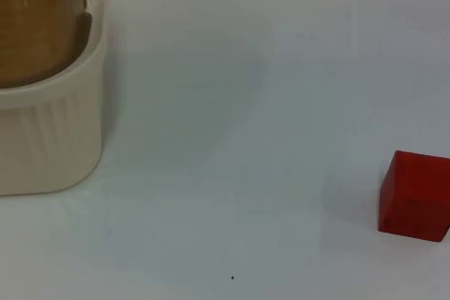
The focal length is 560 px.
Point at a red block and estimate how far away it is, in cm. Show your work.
Location: (416, 196)
Opposite edges: (412, 237), (425, 155)
Size in pixels = sqrt((425 - 412)**2 + (237 - 155)**2) = 83 px
Physical size ~ 6.7 cm
Depth = focal length * physical size / size in pixels = 560 * 6.7 / 83 = 45.2 cm
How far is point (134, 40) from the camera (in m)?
0.658
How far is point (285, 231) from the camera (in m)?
0.471
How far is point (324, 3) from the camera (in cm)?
69.1
